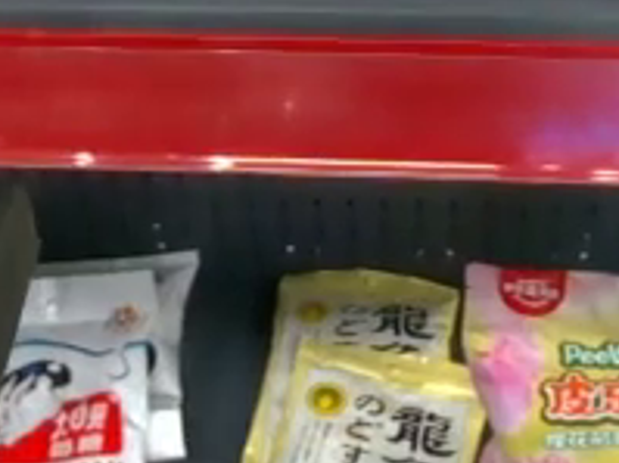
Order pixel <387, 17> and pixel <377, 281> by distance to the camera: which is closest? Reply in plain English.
The nearer one is pixel <387, 17>.
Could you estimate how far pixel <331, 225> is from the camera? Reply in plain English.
The camera is 78 cm from pixel <331, 225>.
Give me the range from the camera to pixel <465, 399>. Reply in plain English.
It's about 70 cm away.
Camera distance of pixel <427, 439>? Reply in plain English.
Its depth is about 67 cm.
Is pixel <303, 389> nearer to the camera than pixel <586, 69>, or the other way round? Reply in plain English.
Pixel <586, 69> is nearer the lens.
